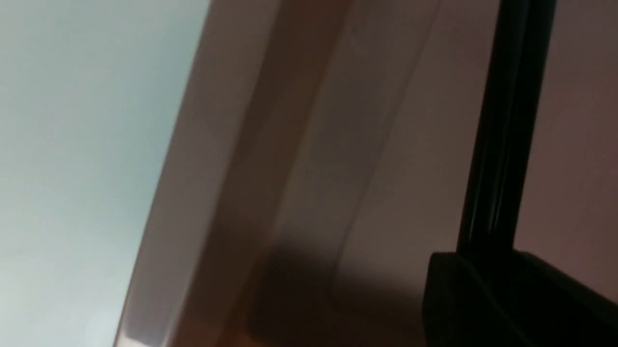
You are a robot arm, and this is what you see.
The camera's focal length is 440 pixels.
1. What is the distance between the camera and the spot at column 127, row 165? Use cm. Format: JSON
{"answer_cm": 19}
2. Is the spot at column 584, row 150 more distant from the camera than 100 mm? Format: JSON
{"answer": true}
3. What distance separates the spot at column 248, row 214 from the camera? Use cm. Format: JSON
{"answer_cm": 19}
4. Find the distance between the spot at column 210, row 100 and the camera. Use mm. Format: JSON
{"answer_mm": 177}
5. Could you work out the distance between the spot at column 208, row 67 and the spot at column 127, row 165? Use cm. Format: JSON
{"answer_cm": 6}
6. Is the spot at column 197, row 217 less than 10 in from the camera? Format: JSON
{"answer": true}
